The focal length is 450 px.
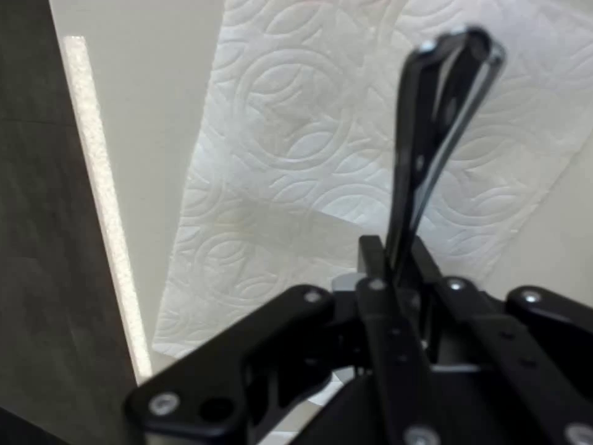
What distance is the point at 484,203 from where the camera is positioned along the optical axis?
23.8 cm

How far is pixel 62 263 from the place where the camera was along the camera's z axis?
1.416m

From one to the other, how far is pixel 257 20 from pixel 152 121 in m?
0.072

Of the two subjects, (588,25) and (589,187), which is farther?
(589,187)

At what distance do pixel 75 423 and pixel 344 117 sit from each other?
2.140 metres

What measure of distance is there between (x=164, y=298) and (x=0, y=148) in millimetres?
1169

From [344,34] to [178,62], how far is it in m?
0.076

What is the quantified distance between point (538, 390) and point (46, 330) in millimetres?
1804

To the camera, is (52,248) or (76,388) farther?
(76,388)

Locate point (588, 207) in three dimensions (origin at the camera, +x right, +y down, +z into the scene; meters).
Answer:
(0.155, -0.008, 0.237)

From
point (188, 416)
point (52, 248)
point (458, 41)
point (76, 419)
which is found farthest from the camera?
point (76, 419)

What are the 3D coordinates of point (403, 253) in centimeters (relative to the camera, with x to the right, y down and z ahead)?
(3.7, 1.1, 15.8)

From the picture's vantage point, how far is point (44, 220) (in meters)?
1.329

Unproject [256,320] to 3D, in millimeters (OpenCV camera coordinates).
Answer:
(-10, 24, 110)

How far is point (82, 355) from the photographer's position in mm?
1658

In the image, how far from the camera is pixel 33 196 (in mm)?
1284

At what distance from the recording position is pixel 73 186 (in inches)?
49.54

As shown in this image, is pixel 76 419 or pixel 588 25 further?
pixel 76 419

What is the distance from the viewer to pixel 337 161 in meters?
0.230

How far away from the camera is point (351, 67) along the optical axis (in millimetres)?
204

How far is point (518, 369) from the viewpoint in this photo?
86mm

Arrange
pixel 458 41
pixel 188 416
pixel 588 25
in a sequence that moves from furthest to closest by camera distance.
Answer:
pixel 588 25
pixel 458 41
pixel 188 416

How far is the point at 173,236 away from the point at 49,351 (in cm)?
167.9
